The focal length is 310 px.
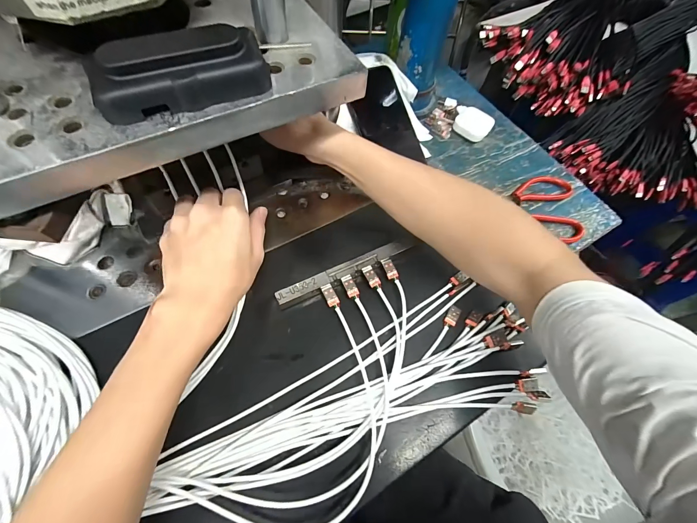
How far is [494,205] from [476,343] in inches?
5.75

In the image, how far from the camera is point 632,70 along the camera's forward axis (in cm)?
58.2

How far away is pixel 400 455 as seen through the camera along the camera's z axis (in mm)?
272

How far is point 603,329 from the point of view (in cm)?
19.6

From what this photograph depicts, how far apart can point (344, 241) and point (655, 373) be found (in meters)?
0.28

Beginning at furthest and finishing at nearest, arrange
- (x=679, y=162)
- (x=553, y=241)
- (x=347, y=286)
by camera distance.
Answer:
(x=679, y=162)
(x=347, y=286)
(x=553, y=241)

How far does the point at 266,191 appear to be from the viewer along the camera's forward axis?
381 mm

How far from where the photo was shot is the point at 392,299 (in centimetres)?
32.8

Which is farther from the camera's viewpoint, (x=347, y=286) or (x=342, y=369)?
(x=347, y=286)

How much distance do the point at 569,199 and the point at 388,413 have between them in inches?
14.54

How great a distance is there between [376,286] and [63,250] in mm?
339

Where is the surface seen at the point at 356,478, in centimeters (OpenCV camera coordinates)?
(0.6, 17.5, 24.8)

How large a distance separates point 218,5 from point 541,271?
1.132ft

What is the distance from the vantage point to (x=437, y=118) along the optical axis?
455 millimetres

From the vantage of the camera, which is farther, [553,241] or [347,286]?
[347,286]

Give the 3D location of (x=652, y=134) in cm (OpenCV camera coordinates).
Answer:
(51.3, -21.4, 51.8)

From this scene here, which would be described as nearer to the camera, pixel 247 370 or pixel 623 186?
pixel 247 370

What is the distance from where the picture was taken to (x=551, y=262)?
245 mm

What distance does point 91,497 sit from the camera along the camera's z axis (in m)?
0.17

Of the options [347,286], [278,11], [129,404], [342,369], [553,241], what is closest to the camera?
[129,404]

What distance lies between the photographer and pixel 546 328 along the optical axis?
0.23 metres

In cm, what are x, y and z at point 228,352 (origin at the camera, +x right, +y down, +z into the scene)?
(-11.8, 8.9, 30.1)

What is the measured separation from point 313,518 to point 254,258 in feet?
0.73
